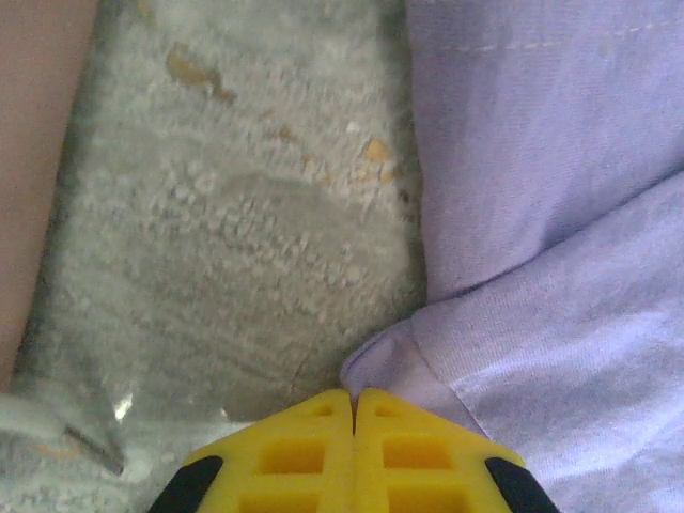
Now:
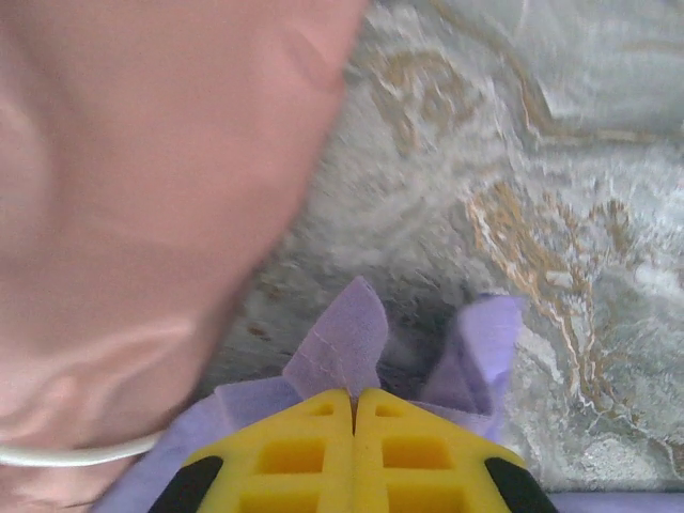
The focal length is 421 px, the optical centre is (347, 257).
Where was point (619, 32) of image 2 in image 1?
out of view
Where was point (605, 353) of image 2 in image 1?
out of view
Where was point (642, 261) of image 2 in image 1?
out of view
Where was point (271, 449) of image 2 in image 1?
on the gripper
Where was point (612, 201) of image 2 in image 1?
out of view
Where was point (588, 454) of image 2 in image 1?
out of view
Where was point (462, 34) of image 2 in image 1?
out of view
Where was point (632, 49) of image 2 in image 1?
out of view
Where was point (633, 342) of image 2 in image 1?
out of view
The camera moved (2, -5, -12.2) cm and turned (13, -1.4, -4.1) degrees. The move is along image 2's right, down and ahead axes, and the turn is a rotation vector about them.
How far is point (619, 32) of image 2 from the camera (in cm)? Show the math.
Match in image 1: out of view, so can't triangulate
Depth ~ 20.7 cm
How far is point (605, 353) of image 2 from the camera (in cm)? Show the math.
Match in image 1: out of view, so can't triangulate
Depth ~ 22.9 cm
